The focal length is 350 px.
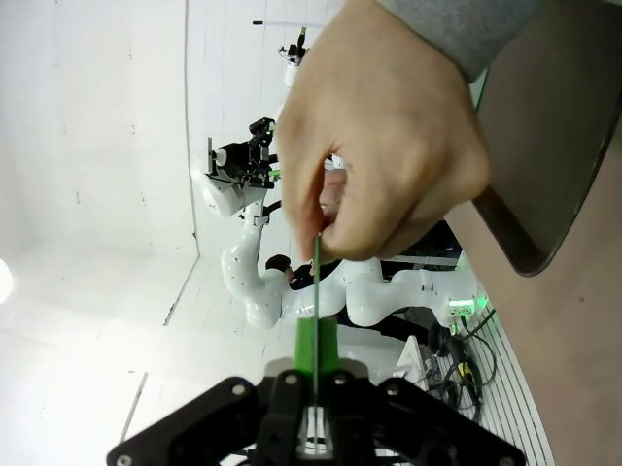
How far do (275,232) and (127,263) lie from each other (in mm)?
1821

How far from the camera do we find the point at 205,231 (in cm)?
377.3

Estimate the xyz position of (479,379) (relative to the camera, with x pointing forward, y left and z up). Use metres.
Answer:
(0.855, -0.480, -0.393)

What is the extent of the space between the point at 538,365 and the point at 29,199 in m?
5.143

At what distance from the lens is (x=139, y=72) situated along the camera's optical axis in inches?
107.30

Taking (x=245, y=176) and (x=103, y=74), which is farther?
(x=103, y=74)

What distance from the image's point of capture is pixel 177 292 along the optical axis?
3477 mm

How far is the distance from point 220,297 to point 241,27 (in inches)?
103.36

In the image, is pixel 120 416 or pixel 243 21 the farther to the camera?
pixel 243 21

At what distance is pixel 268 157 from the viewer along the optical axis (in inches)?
28.41

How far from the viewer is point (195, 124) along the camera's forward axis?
3055 mm

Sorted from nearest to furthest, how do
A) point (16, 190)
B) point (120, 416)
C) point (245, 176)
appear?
1. point (245, 176)
2. point (120, 416)
3. point (16, 190)

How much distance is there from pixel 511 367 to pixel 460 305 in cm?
26.0

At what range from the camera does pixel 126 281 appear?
137.60 inches

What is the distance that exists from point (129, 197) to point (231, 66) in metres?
1.861

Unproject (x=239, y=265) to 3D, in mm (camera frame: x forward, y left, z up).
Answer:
(1010, 209, -73)

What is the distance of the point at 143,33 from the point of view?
251.1 centimetres

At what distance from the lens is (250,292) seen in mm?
1045

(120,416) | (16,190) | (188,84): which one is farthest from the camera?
(16,190)

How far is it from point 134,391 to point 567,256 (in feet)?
9.889

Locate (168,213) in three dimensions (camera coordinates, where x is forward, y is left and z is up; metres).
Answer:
(3.642, 1.575, 0.309)

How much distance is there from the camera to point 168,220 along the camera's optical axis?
369.5cm

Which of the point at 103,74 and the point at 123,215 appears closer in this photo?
the point at 103,74
